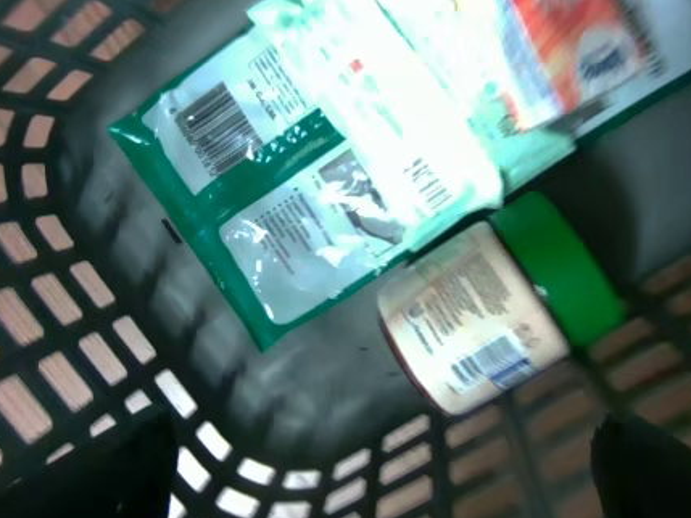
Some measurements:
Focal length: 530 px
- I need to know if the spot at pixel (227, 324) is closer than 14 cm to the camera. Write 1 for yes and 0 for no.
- 0
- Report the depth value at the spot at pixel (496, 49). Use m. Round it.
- Somewhere near 0.20 m.
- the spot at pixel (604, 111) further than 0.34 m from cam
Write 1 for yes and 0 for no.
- 0
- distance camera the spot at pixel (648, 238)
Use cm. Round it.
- Estimated at 23 cm.
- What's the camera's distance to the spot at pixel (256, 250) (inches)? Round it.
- The spot at pixel (256, 250) sits about 11 in away.
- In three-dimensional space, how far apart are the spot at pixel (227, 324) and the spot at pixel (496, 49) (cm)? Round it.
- Close to 20 cm.
